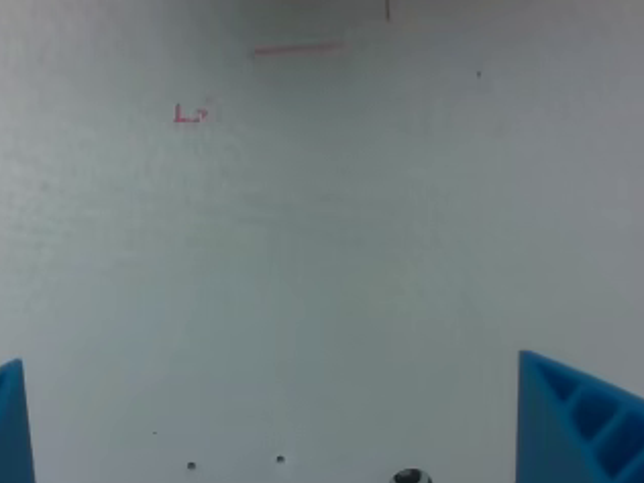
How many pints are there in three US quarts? There are six pints in three US quarts.
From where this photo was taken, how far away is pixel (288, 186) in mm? 541
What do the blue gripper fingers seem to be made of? Flexible plastic or rubber.
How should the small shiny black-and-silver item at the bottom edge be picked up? Gently, with a light grip.
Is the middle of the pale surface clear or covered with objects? The middle of the pale surface is clear.
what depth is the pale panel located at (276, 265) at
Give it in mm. 556
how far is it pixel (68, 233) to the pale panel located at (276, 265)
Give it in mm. 94
